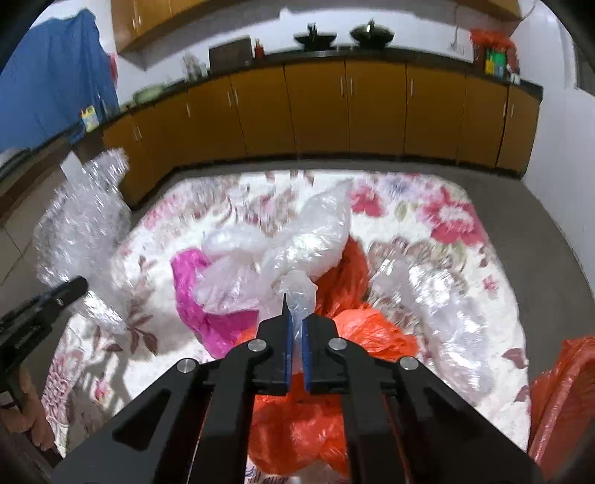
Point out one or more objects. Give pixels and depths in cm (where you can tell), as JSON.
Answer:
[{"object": "orange basket", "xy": [562, 391]}, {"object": "pink bag", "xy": [208, 317], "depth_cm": 16.1}, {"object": "clear bag", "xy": [298, 253]}, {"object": "table", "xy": [428, 201], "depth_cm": 27.8}]

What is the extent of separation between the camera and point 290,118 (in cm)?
136.2

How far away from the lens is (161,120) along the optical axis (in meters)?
1.475

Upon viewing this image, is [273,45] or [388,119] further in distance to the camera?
[273,45]

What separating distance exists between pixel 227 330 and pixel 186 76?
2.280 metres

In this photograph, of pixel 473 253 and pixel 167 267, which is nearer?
pixel 473 253

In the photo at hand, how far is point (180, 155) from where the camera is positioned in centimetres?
169.2

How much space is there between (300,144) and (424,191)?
1.343 meters

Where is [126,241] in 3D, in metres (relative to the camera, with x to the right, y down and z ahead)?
(-0.293, -0.001, 0.317)

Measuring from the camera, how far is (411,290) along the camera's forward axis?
175 millimetres

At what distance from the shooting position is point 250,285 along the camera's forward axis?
0.170 metres

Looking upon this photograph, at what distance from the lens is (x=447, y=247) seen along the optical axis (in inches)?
8.60

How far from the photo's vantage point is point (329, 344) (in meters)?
0.076

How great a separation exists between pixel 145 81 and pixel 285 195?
273.4cm

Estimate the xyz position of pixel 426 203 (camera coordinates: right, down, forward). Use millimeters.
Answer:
(177, -52, 275)

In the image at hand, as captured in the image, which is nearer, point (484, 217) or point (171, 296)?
point (171, 296)

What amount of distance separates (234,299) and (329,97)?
4.704ft

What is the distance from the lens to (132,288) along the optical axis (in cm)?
23.7
